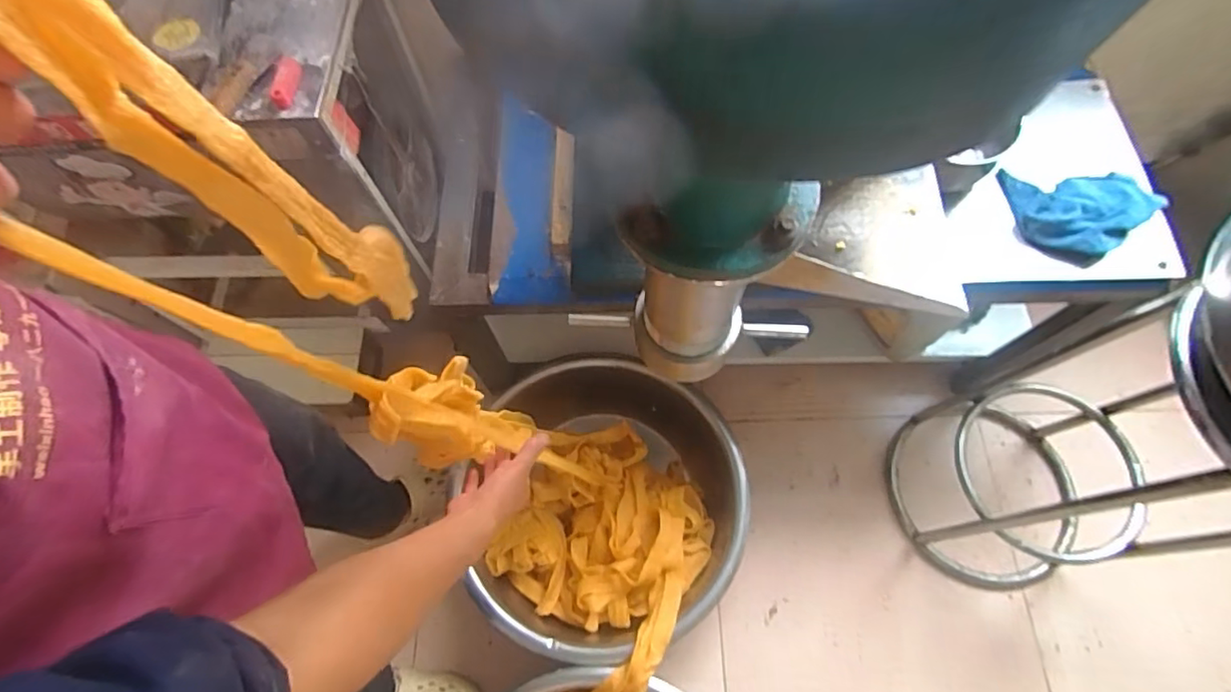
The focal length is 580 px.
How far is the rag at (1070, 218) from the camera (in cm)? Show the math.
Edges: (1004, 195), (1167, 202)
True size ≈ 23.4 cm
Apparent size = √((1167 − 1004)² + (202 − 195)²) = 163 px
Depth = focal length × true size / apparent size = 580 × 23.4 / 163 = 83.3 cm
